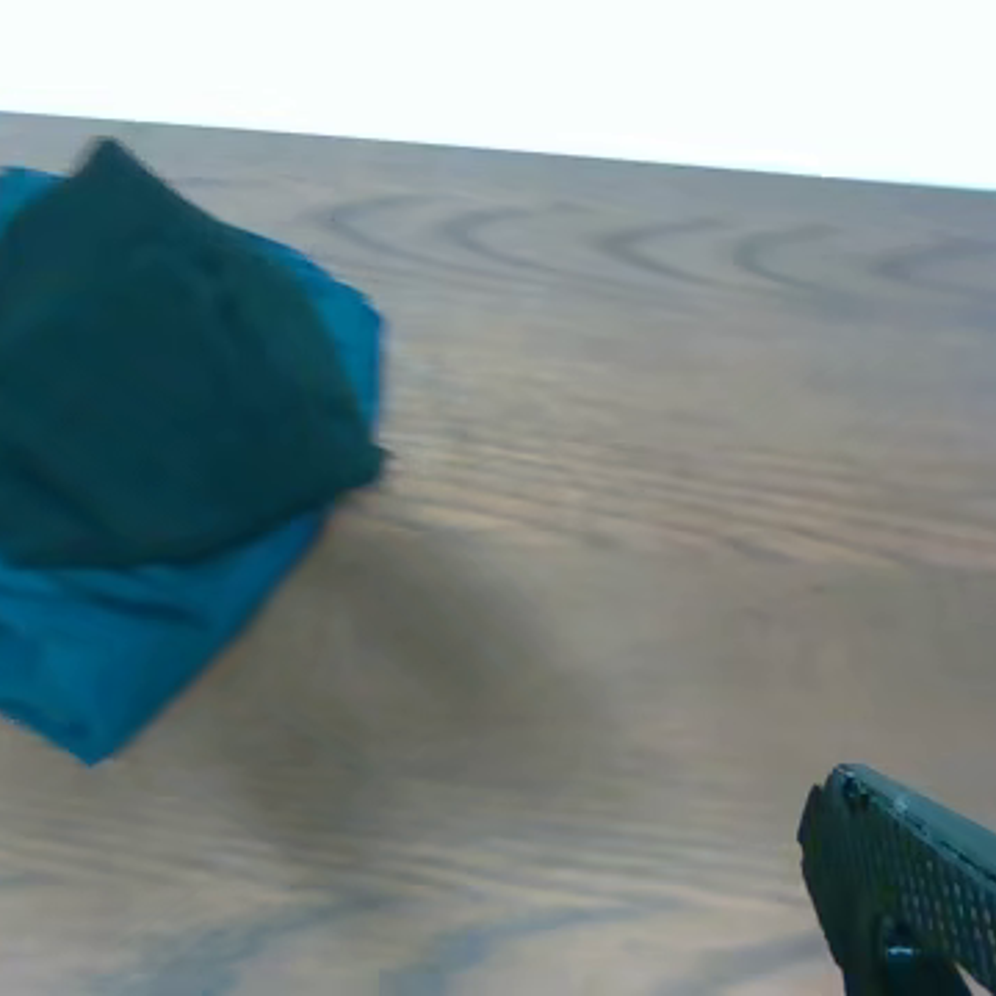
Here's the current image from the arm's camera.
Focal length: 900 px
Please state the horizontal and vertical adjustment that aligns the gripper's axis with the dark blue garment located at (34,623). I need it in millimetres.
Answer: 146 mm left; 138 mm down.
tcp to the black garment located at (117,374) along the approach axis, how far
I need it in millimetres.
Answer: 328 mm.
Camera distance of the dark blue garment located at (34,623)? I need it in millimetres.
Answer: 373 mm.
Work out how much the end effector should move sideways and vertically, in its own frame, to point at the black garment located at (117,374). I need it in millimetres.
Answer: 124 mm left; 59 mm down.
